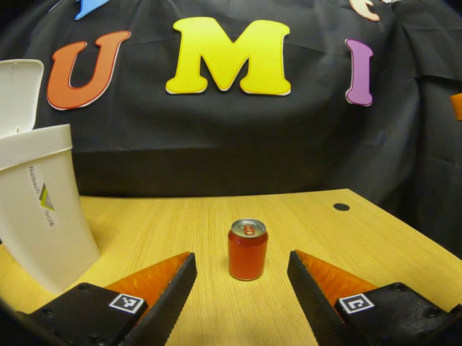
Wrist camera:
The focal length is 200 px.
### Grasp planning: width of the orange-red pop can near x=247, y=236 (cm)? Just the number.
5.5

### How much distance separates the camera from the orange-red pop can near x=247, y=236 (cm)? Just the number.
26.1

